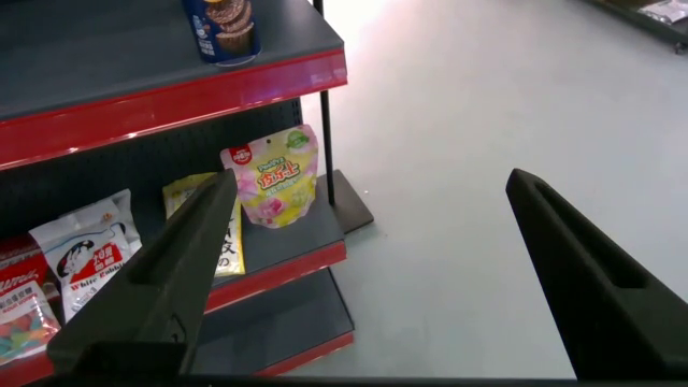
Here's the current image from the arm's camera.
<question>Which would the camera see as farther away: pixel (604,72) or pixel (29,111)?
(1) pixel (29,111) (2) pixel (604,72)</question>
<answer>(2) pixel (604,72)</answer>
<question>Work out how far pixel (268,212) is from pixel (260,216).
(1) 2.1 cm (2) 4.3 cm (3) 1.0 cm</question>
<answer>(1) 2.1 cm</answer>
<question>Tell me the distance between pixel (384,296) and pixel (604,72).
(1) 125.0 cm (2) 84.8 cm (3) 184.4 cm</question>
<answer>(3) 184.4 cm</answer>
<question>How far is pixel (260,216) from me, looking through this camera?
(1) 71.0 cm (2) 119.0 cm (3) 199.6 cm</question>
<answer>(1) 71.0 cm</answer>
